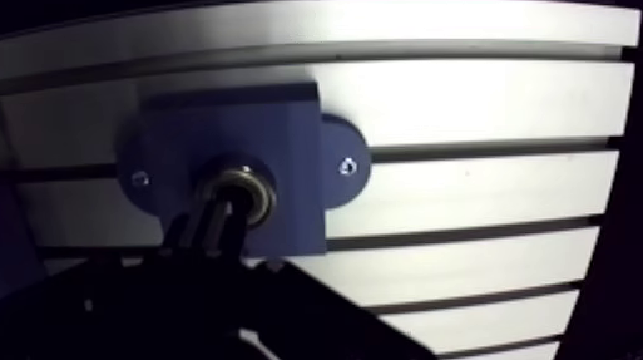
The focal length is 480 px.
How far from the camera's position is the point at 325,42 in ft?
0.651

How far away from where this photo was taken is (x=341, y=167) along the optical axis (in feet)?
0.706

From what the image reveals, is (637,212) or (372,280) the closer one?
(372,280)

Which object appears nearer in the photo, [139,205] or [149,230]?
[139,205]

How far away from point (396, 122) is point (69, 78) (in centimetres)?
15.7

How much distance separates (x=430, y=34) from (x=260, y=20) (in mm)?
73

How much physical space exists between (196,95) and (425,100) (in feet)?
0.334

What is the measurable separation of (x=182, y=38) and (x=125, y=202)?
91mm

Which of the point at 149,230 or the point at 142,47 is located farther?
the point at 149,230

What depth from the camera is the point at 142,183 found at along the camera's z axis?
21.5cm

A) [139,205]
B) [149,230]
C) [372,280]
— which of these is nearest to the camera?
[139,205]

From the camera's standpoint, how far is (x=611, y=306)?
1648mm

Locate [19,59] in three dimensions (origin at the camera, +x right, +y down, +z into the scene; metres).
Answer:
(-0.143, -0.057, 0.191)

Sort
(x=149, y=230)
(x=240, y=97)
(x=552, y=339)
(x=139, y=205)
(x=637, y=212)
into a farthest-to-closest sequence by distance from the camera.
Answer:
(x=637, y=212), (x=552, y=339), (x=149, y=230), (x=139, y=205), (x=240, y=97)

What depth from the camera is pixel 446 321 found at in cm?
28.2

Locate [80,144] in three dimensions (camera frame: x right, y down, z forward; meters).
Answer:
(-0.118, -0.017, 0.214)

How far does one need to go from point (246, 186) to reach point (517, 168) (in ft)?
0.451

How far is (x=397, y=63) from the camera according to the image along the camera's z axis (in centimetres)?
20.5

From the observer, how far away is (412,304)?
10.99 inches

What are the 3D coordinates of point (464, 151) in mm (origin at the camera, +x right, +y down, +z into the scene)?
(71, -14, 231)

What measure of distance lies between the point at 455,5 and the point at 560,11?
0.054 m

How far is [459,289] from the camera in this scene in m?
0.268

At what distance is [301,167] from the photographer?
198 millimetres
